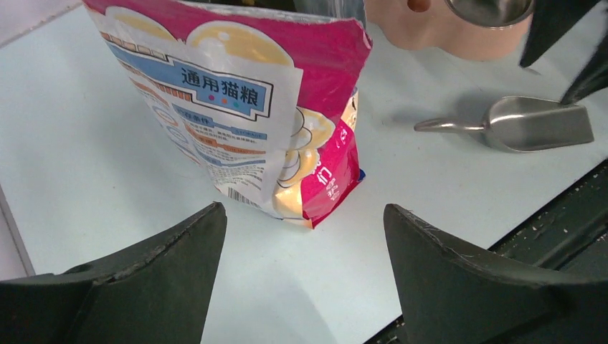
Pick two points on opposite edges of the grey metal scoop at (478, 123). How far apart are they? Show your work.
Physical span ≈ 22.3 cm
Endpoints: (418, 123), (589, 123)
Span in the image = 589 − 418 = 171 px
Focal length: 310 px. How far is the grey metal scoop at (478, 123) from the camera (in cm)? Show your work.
Distance from the camera = focal length × physical span / span in the image = 310 × 22.3 / 171 = 40.4 cm
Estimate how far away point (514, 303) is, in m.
0.056
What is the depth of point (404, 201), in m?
0.421
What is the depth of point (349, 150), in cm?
33.8
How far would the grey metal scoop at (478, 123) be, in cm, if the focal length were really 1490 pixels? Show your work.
Distance from the camera = focal length × physical span / span in the image = 1490 × 22.3 / 171 = 194.3 cm
